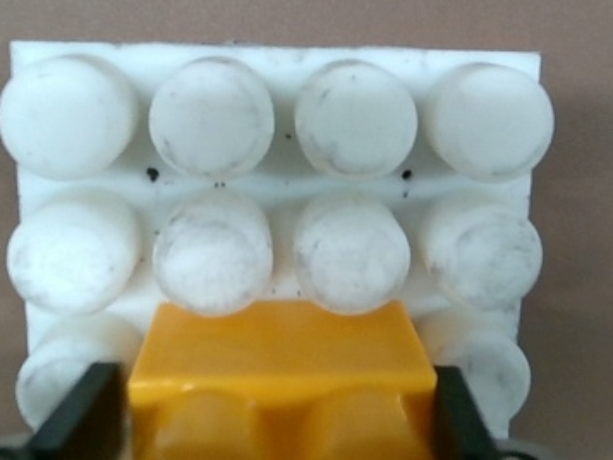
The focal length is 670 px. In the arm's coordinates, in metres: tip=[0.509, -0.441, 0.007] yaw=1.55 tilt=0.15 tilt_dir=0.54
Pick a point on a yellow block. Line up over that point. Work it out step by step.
Yellow block: pixel (279, 399)
Where the gripper would land: (274, 391)
Gap right in the picture ~ 0.002 m
Gap up in the picture ~ 0.016 m
Picture right, in the arm's axes = (cos(yaw), sin(yaw)) = (cos(1.55), sin(1.55)) = (0.021, 1.000)
Picture up, in the arm's axes = (-sin(yaw), cos(yaw)) = (-1.000, 0.021)
Move = gap right * picture right + gap up * picture up = 0.002 * (0.021, 1.000) + 0.016 * (-1.000, 0.021) = (-0.016, 0.002) m
Goal = tip + move = (0.509, -0.441) + (-0.016, 0.002) = (0.493, -0.439) m
Length of the move = sqrt((-0.016)**2 + 0.002**2) = 0.016 m
Already lined up (within 0.02 m)? 0.016 < 0.02, so yes
